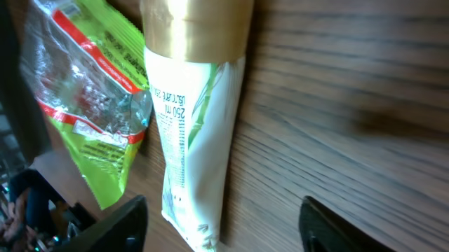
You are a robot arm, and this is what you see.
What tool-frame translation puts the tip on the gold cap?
1.0 cm to the left, 6.8 cm up, 2.4 cm forward
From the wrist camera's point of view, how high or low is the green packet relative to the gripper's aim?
4.1 cm up
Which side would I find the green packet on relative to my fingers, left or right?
Left
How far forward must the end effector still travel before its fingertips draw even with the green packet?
Roughly 9.9 cm
